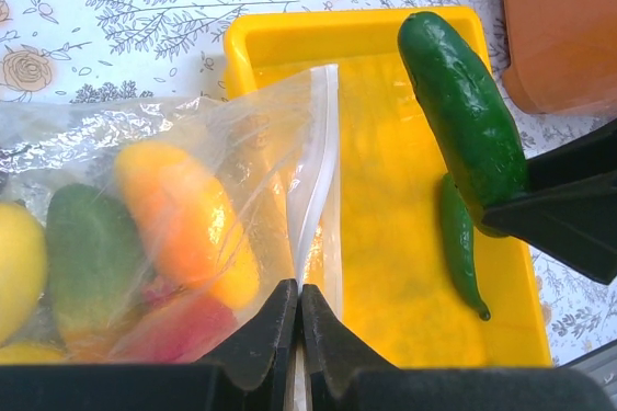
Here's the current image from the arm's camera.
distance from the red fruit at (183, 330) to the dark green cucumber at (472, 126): 192 mm
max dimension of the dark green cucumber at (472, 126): 121 mm
